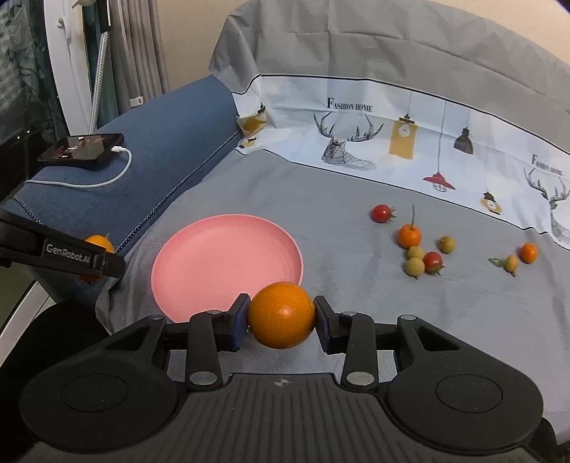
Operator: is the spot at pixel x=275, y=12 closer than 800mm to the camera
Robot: Yes
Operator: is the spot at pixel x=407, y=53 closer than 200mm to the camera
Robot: No
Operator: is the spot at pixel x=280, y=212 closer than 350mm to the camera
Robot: No
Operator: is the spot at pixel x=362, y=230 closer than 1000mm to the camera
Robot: Yes
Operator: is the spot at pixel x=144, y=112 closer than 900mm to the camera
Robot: Yes
